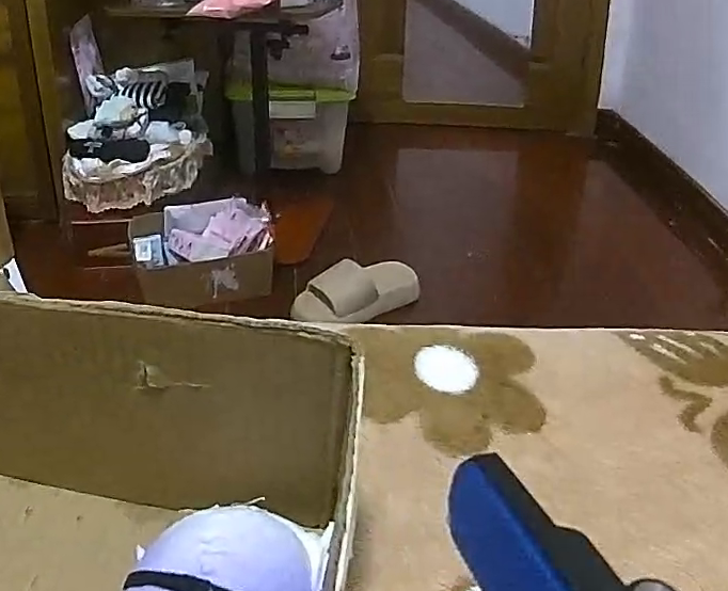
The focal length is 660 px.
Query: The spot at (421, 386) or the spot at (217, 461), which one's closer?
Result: spot at (217, 461)
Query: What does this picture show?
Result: A room with a shiny reddish-brown floor is seen past an open cardboard box on a beige surface with a flower pattern, with a slipper and some stored items further back.
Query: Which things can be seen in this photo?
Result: Cardboard boxes, a beige slipper, a flower-patterned fabric, a basket of clothes, a clear bin with a green lid, a pale purple item and a blue and black gripper part.
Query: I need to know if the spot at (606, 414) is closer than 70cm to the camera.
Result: yes
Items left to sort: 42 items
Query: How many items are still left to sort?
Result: 42 items
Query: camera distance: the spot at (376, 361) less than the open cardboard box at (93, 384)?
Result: no
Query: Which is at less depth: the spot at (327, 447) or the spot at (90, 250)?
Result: spot at (327, 447)
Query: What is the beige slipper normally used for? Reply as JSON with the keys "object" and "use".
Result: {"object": "beige slipper", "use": "worn on the foot for walking around indoors"}
